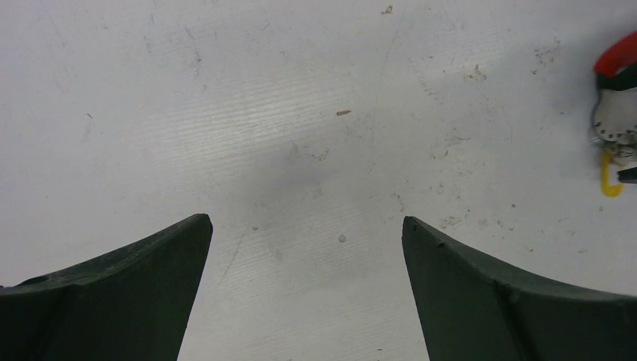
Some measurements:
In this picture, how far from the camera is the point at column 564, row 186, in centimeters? 30.9
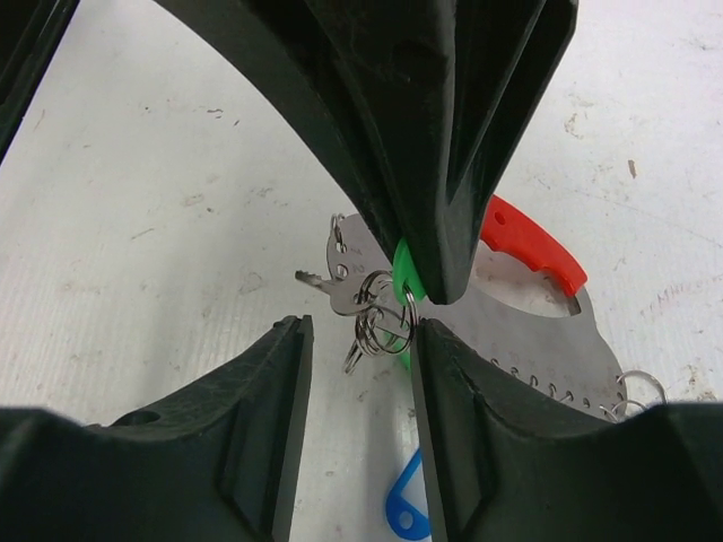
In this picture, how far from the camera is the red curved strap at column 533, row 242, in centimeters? 23.7
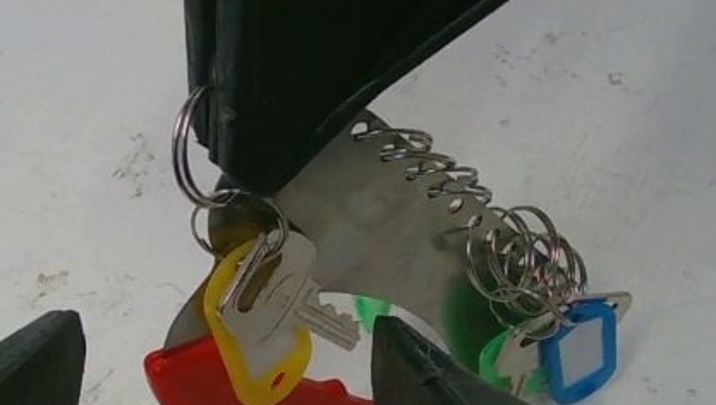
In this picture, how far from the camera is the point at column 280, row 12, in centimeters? 11.3
